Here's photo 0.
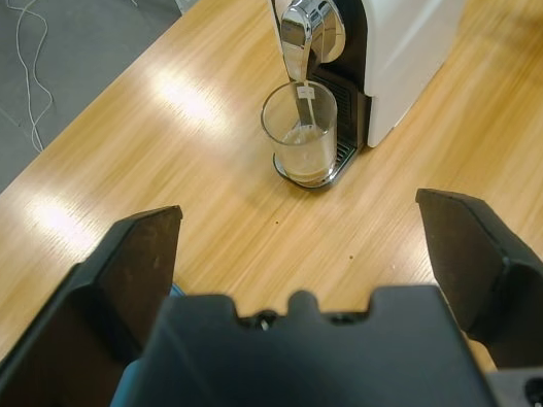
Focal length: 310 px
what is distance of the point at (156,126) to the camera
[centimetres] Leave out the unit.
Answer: 46.7
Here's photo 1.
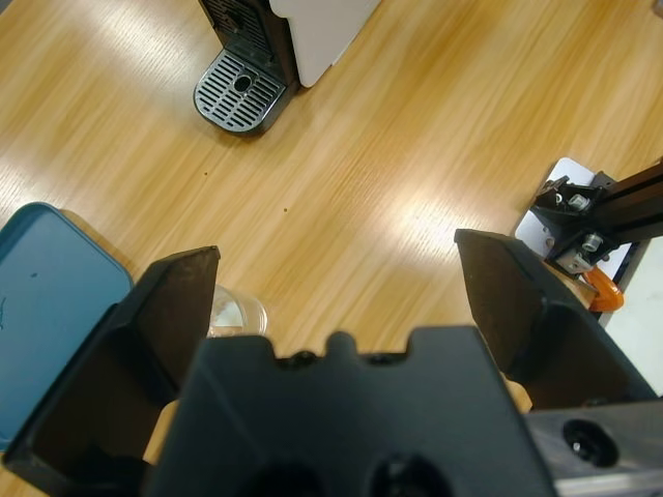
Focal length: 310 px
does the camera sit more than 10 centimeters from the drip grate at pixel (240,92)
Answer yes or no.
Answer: yes
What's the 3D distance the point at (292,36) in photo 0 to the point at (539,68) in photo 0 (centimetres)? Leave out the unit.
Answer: 34.8
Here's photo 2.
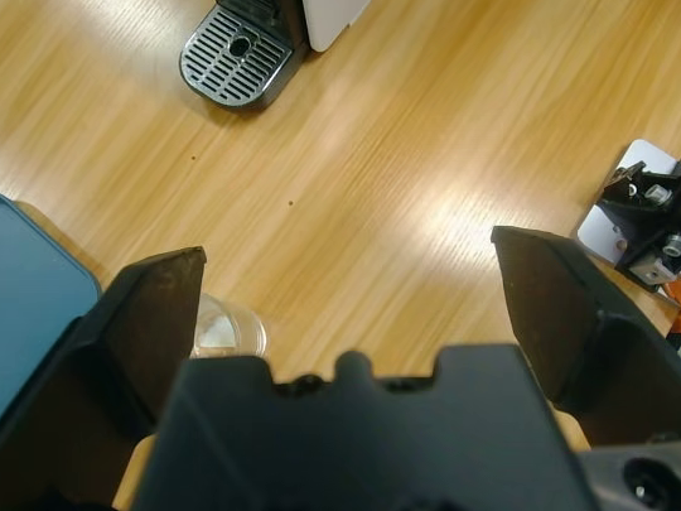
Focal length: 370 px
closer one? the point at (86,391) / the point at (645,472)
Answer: point at (645,472)
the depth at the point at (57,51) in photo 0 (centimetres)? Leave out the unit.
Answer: 188.3
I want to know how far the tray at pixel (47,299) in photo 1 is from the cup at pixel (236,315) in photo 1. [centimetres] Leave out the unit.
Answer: 20.5
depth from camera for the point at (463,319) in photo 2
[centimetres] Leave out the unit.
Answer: 30.6
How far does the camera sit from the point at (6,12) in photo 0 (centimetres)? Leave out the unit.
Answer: 218.5
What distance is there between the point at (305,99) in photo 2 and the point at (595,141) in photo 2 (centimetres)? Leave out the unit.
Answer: 25.9
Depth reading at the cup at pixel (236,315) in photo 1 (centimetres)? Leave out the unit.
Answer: 32.3
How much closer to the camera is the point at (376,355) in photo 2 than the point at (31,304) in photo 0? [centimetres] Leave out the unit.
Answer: 8.7
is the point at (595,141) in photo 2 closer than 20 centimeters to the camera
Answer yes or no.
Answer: no
